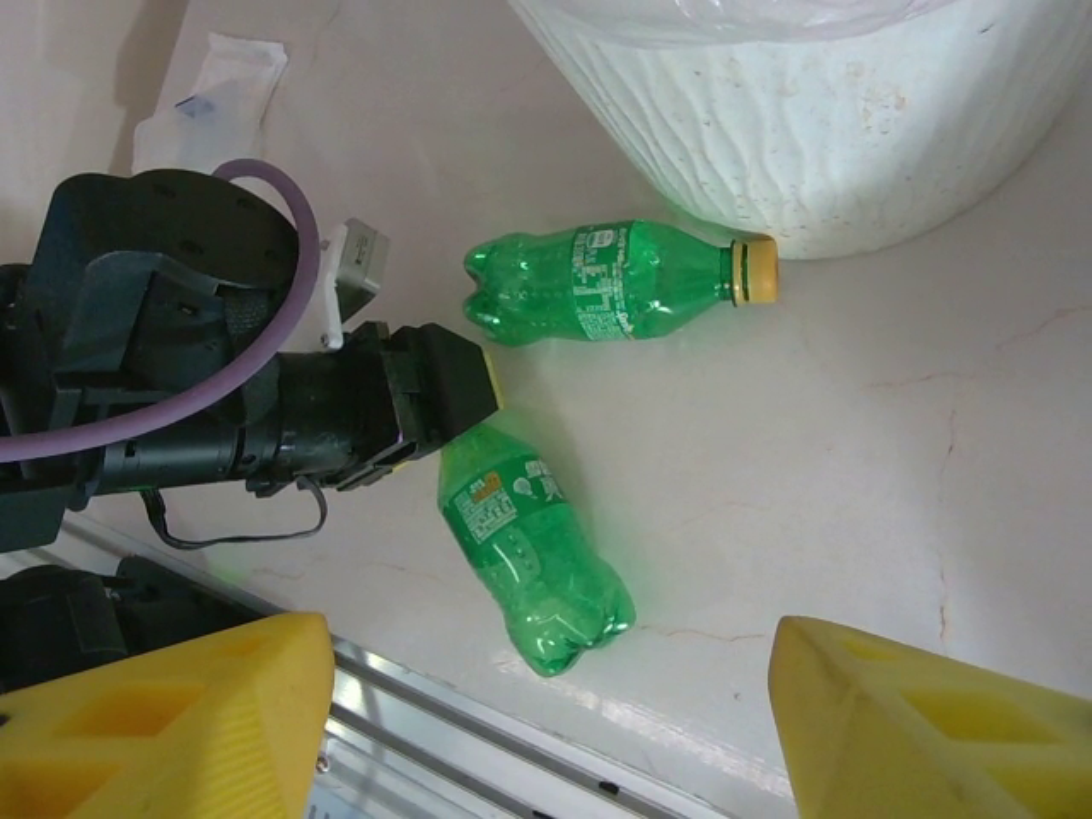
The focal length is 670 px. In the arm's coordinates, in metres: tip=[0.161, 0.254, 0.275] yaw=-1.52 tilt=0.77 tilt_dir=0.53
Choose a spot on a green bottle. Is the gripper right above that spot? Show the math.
Green bottle: pixel (620, 280)
Spot straight below the gripper: (763, 578)
Offset right in the picture ≈ -0.052 m
Offset up in the picture ≈ 0.139 m
Picture right, in the arm's axes = (cos(yaw), sin(yaw)) = (cos(-1.52), sin(-1.52)) = (0.051, -0.999)
Picture up, in the arm's axes = (-sin(yaw), cos(yaw)) = (0.999, 0.051)
Move = offset right × picture right + offset up × picture up = -0.052 × (0.051, -0.999) + 0.139 × (0.999, 0.051) = (0.136, 0.059) m
New position = tip + move = (0.161, 0.254) + (0.136, 0.059) = (0.297, 0.313) m
Distance to move = √(0.136² + 0.059²) = 0.148 m
Lined up (within 0.02 m)? 0.148 ≥ 0.02, so no
